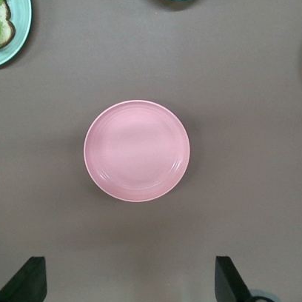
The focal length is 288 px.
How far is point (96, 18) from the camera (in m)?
0.488
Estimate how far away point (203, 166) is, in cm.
57.7
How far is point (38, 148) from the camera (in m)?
0.544
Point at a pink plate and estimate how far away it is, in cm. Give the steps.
Pixel: (138, 151)
Edge pixels: (83, 151), (189, 151)
Apparent span = 189 - 83 = 106 px
True span ≈ 19.8 cm
Depth = focal length · true span / apparent span = 288 · 19.8 / 106 = 53.8 cm
